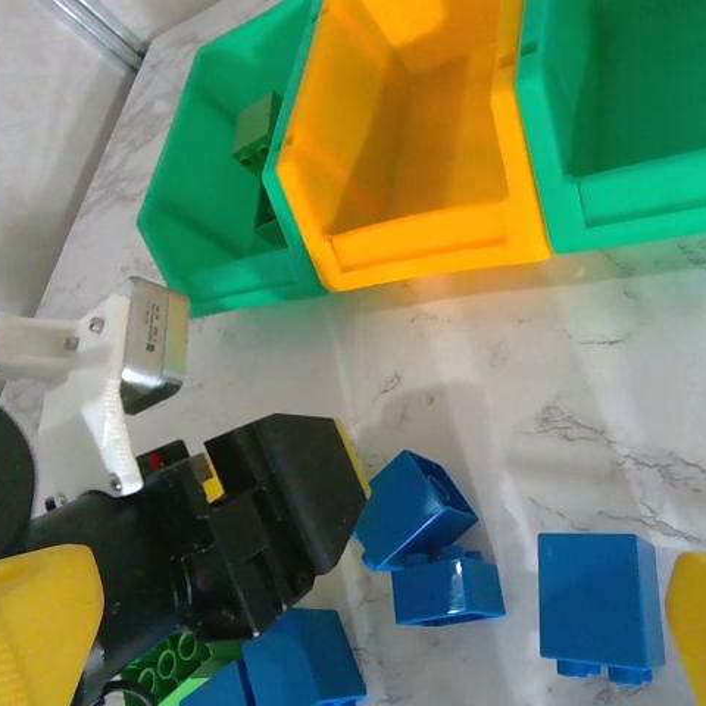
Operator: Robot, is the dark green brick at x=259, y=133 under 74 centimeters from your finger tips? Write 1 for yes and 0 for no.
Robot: 1
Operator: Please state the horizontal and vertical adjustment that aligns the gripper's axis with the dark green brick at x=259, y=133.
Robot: left by 7.7 centimeters, up by 5.0 centimeters
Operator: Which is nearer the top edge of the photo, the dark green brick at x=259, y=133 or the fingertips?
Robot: the dark green brick at x=259, y=133
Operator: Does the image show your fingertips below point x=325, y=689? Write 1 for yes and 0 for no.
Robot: 0
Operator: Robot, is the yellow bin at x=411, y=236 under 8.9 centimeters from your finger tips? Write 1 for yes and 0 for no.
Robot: 0
